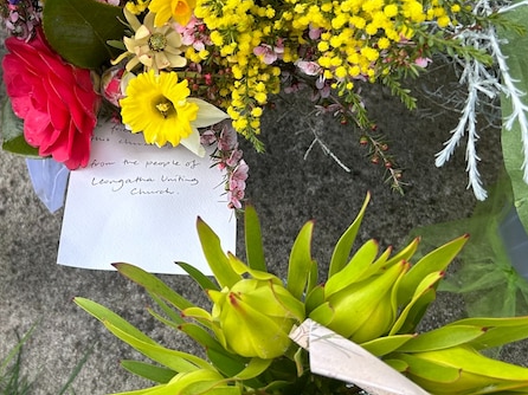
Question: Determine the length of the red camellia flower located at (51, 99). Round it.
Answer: ~8cm

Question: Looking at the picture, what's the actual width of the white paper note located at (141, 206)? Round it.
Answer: ~11cm

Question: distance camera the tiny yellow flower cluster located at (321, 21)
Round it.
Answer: ~50cm

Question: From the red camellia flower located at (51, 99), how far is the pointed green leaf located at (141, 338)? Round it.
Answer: ~15cm

